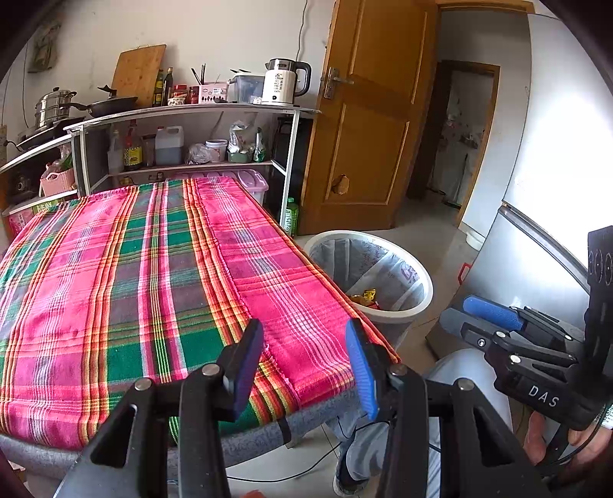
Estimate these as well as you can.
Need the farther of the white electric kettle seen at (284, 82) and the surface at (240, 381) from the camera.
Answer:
the white electric kettle seen at (284, 82)
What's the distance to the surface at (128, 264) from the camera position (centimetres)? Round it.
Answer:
about 24 cm
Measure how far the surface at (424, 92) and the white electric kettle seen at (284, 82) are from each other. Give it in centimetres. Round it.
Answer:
about 100 cm
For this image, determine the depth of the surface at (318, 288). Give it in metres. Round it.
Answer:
about 0.27 m
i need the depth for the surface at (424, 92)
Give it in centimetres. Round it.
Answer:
about 109 cm
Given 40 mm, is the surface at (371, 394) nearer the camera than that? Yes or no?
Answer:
no
